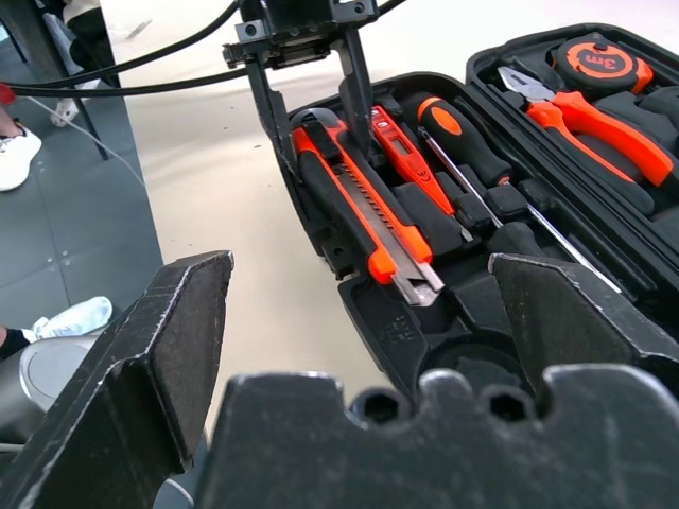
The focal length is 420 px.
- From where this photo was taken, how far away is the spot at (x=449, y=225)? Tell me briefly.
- The spot at (x=449, y=225) appears at a camera distance of 8.9 in.
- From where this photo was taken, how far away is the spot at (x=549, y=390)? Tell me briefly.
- The spot at (x=549, y=390) appears at a camera distance of 2.1 in.
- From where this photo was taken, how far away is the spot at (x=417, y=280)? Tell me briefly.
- The spot at (x=417, y=280) appears at a camera distance of 7.6 in.
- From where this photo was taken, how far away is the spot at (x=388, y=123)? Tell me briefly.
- The spot at (x=388, y=123) appears at a camera distance of 10.9 in.
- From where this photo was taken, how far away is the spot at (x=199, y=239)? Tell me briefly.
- The spot at (x=199, y=239) appears at a camera distance of 10.2 in.
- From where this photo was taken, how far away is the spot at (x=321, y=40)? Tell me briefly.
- The spot at (x=321, y=40) appears at a camera distance of 9.1 in.
